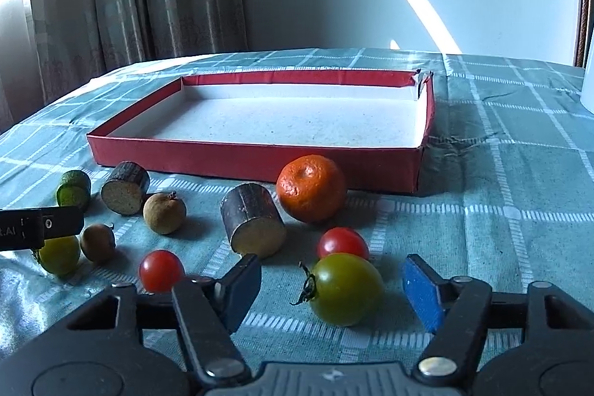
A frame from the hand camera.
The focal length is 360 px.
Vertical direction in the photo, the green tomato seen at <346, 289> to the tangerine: up.
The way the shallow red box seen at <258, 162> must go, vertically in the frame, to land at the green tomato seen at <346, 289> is down.
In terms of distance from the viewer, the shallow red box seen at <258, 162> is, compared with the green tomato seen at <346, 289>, farther.
